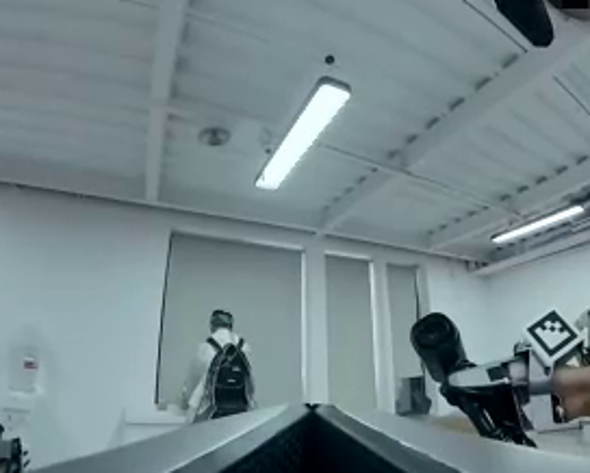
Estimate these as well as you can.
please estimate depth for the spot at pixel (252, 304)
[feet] 11.9 ft from the camera.
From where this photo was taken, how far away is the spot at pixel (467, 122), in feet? It's about 6.8 ft away.
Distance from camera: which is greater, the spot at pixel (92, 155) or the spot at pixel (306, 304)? The spot at pixel (306, 304) lies farther out.
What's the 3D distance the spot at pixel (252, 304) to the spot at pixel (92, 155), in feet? Roughly 7.3 ft in a straight line.
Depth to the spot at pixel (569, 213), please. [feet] 9.7 ft or so.
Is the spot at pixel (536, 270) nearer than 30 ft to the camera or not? yes
